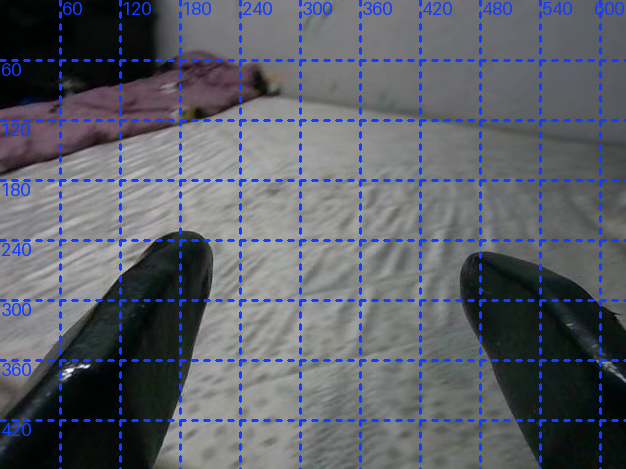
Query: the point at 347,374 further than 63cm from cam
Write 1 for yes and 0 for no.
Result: 0
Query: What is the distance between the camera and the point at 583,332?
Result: about 6.2cm
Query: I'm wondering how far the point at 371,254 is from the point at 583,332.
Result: about 47.7cm
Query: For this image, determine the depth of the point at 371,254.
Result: about 53.8cm
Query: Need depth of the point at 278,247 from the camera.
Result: about 53.4cm
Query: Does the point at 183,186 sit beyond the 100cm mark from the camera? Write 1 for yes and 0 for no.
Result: 0
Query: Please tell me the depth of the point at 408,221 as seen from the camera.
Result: about 64.0cm
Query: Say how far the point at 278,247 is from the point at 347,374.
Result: about 22.8cm
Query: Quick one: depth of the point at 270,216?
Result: about 61.7cm
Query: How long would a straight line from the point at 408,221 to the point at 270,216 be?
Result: about 22.1cm
